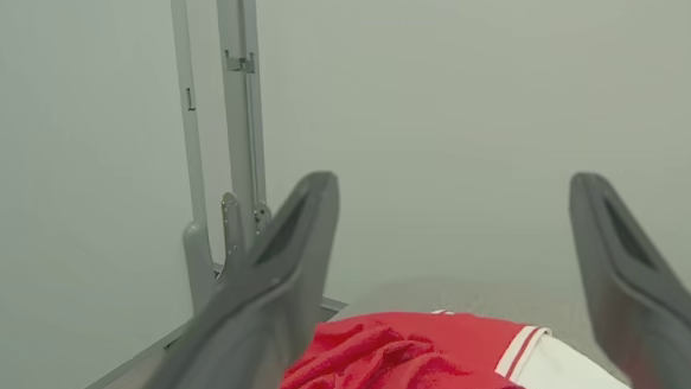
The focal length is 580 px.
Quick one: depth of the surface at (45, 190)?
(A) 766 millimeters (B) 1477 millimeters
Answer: (A)
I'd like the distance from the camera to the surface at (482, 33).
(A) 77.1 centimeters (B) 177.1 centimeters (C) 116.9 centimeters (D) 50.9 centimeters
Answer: (A)
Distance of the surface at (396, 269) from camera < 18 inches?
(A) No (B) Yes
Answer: (A)
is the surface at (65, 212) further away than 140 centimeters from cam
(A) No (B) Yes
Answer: (A)
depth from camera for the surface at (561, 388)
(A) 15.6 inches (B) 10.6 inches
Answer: (A)
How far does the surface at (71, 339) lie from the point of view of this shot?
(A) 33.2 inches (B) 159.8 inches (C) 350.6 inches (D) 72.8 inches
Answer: (A)
